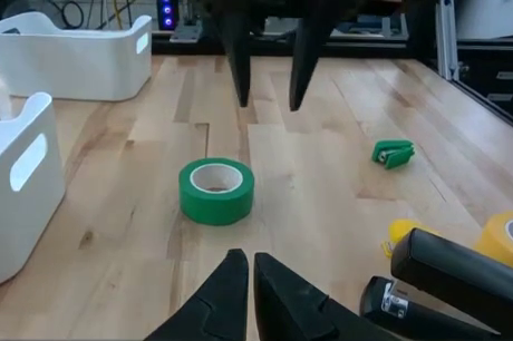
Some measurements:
Query: how wide would u say the green tape roll @ column 215, row 177 is
Result: 6 centimeters
Query: Depth of the green tape roll @ column 215, row 177 from the viewer?
Result: 31 centimeters
